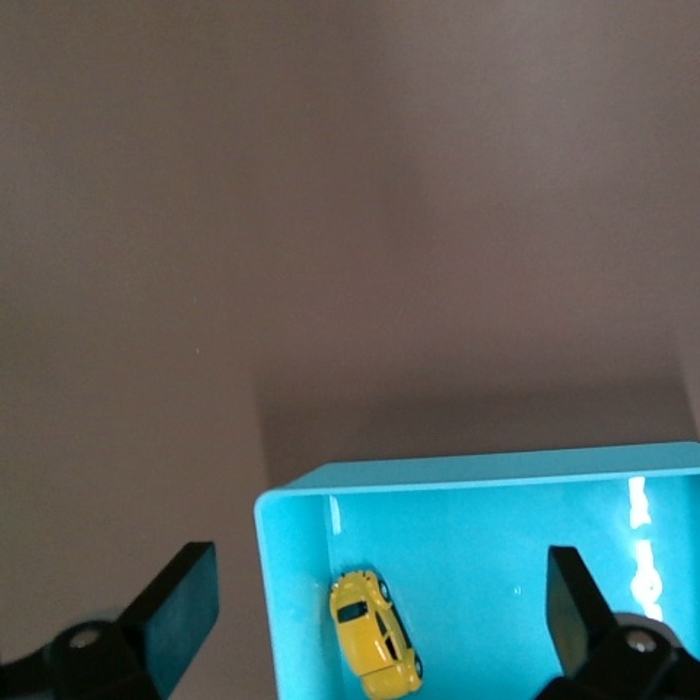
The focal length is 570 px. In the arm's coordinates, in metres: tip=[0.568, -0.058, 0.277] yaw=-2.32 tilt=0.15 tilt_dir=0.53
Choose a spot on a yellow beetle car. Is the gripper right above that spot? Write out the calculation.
Yellow beetle car: pixel (379, 652)
Where the gripper would land: (458, 401)
Offset right in the picture ~ -0.059 m
Offset up in the picture ~ -0.190 m
Picture right, in the arm's axes = (cos(yaw), sin(yaw)) = (cos(-2.32), sin(-2.32)) = (-0.681, -0.732)
Picture up, in the arm's axes = (-sin(yaw), cos(yaw)) = (0.732, -0.681)
Move = offset right * picture right + offset up * picture up = -0.059 * (-0.681, -0.732) + (-0.190) * (0.732, -0.681) = (-0.099, 0.173) m
Target = tip + move = (0.568, -0.058) + (-0.099, 0.173) = (0.469, 0.115) m
Length of the move = sqrt((-0.099)**2 + 0.173**2) = 0.199 m
Lined up (within 0.02 m)? 0.199 >= 0.02, so no
